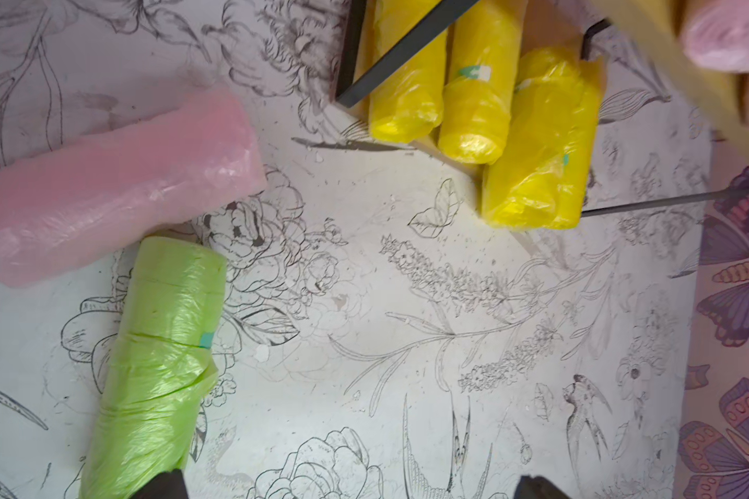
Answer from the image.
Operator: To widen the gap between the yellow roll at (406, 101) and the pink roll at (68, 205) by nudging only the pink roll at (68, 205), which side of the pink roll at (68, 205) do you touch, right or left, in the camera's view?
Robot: Right.
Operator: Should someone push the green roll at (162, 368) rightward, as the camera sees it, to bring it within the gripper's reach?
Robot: Yes.
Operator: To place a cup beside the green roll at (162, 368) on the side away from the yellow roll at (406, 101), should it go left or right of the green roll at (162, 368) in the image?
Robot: Left.
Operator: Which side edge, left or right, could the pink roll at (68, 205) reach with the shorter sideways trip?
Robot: Left.
